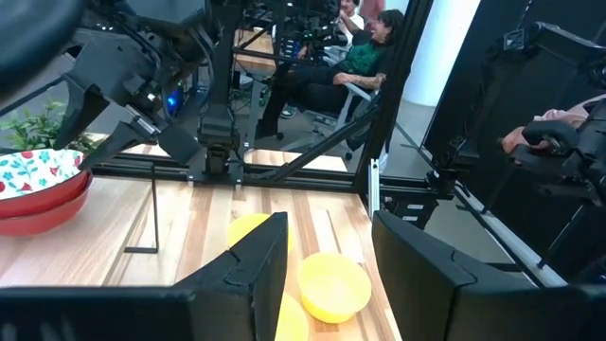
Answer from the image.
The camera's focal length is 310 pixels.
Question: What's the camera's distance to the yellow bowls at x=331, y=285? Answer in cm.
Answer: The yellow bowls at x=331, y=285 sits about 52.3 centimetres away.

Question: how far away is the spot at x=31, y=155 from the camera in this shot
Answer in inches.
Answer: I'd say 14.1 inches.

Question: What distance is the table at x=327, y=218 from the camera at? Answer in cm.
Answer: That's 69.5 centimetres.

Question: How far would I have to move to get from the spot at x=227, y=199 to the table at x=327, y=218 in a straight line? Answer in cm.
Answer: 22.7 centimetres

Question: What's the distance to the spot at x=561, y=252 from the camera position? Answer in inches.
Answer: Maybe 76.0 inches.

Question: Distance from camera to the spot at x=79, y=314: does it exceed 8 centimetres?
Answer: no

